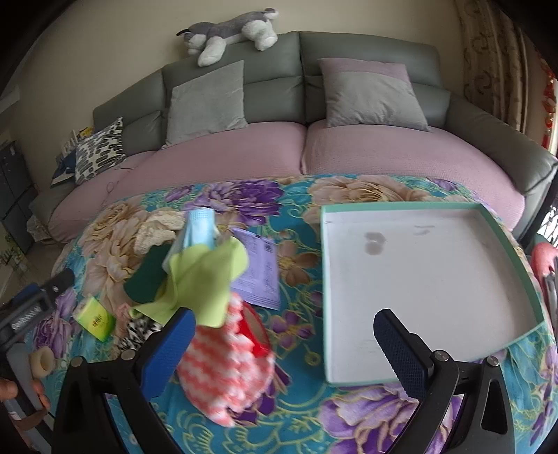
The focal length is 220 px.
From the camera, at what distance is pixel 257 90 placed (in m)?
0.785

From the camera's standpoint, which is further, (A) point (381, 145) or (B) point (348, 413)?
(A) point (381, 145)

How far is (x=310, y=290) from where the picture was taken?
241 mm

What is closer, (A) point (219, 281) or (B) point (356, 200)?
(A) point (219, 281)

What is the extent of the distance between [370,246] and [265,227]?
0.156m

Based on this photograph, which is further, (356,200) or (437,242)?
(356,200)

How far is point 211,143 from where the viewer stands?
2.177ft

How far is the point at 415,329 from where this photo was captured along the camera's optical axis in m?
0.179

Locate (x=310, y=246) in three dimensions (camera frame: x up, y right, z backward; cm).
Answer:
(0.0, 3.7, -28.7)

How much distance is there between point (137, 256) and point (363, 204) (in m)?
0.382

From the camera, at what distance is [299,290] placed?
0.243 metres

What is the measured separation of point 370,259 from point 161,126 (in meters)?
1.253

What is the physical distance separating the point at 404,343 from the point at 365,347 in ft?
0.417

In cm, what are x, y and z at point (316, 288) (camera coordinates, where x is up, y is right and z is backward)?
(-4.8, 3.9, -24.2)

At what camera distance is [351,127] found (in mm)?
619

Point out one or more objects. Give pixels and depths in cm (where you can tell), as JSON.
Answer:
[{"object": "white tray", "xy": [412, 275], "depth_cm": 22.3}, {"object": "grey sofa", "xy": [431, 104], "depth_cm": 67.1}, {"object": "small green pack", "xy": [95, 318]}, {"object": "plush dog", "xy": [230, 31]}, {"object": "lime cloth", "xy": [206, 279], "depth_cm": 19.7}, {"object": "pink-and-white zigzag cloth", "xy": [227, 363], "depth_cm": 15.8}]

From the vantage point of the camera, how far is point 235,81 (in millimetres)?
725

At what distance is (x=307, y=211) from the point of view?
33.8 centimetres
